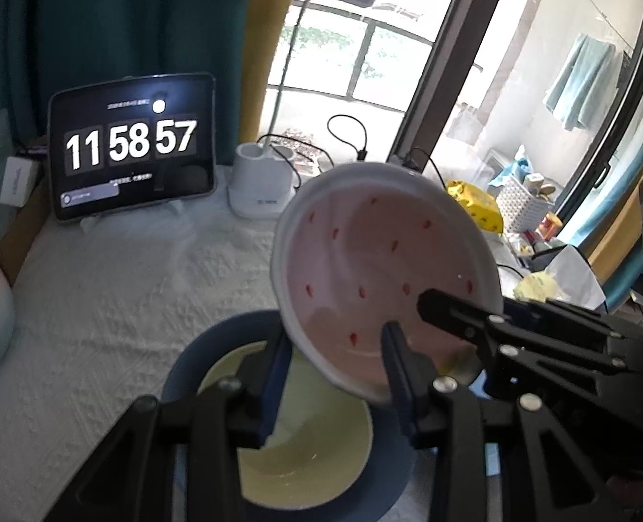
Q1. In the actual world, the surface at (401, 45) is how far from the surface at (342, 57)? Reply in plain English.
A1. My estimate is 17.1 in.

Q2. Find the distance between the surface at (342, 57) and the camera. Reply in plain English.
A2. 62.7 in or so.

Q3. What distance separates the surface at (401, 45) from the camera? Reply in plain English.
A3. The camera is 61.1 in from the surface at (401, 45).

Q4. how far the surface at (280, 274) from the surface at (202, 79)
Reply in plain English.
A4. Close to 14.3 in.

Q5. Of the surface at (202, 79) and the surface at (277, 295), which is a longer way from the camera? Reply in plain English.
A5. The surface at (202, 79) is further.

